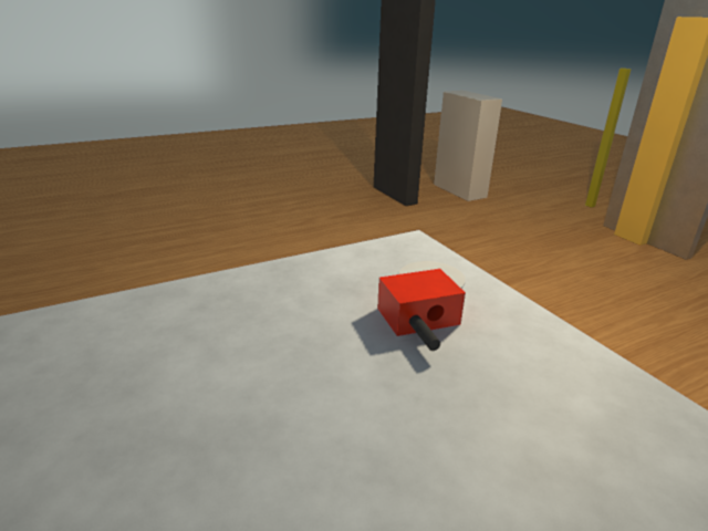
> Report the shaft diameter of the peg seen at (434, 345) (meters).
0.015
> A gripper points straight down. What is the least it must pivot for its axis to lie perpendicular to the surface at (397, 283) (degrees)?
0
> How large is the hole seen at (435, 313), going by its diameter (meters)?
0.023
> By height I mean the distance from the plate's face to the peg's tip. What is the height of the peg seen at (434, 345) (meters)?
0.052
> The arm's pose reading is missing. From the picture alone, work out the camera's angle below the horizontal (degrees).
27
